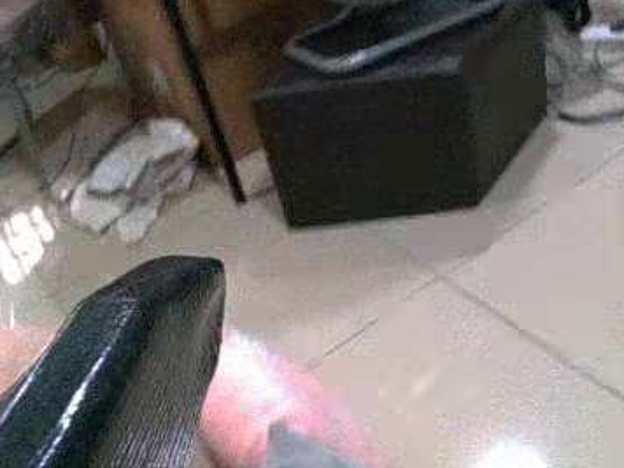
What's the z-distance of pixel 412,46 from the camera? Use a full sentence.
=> Judging by eye, pixel 412,46 is 117.4cm from the camera.
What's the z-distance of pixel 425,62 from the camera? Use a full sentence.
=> Judging by eye, pixel 425,62 is 112.8cm from the camera.
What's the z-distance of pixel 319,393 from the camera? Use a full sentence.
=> Judging by eye, pixel 319,393 is 69.2cm from the camera.
